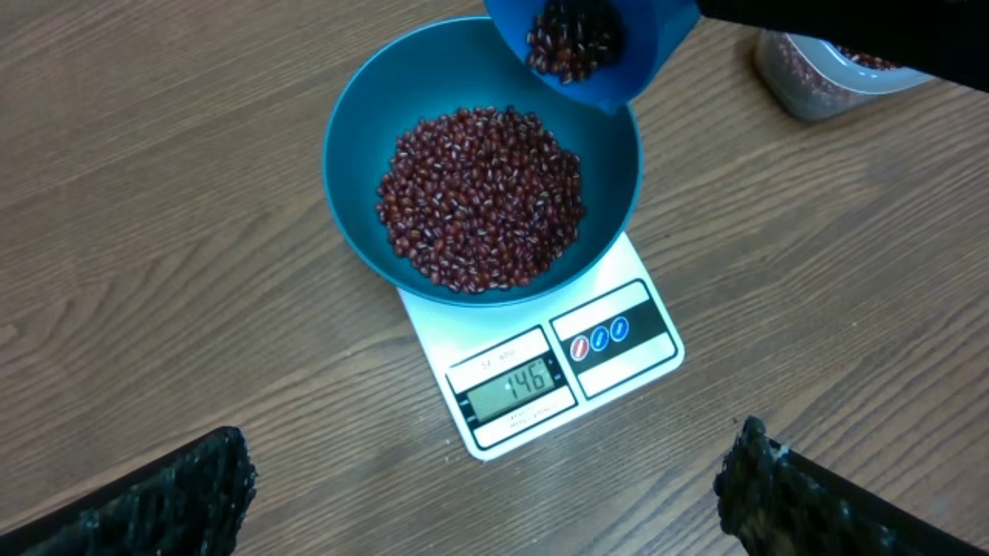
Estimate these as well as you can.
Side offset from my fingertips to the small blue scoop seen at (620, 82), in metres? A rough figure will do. right: 0.05
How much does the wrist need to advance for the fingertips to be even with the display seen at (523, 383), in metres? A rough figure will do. 0.19
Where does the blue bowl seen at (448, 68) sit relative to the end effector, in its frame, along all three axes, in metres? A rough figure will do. left: 0.03; up: 0.05; forward: 0.26
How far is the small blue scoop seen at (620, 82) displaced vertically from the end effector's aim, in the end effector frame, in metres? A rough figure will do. up: 0.06
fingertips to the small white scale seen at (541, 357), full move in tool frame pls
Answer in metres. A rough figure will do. right: 0.03; down: 0.11; forward: 0.19
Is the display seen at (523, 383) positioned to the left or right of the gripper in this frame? right
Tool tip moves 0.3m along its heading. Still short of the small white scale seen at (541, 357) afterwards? nope
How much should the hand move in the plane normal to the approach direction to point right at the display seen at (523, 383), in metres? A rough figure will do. right: 0.02; down: 0.13
